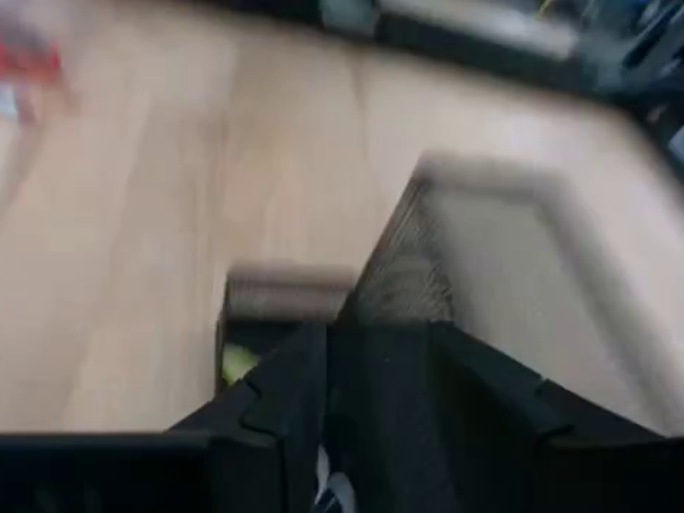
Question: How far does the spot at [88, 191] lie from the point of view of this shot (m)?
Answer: 0.225

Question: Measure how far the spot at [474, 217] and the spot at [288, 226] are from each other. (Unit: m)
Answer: 0.126

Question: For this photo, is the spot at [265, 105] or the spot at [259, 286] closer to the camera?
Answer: spot at [259, 286]

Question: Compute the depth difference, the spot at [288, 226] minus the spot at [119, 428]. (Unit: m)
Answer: 0.087

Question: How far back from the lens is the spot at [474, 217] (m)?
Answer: 0.148

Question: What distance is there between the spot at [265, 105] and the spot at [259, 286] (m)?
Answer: 0.175

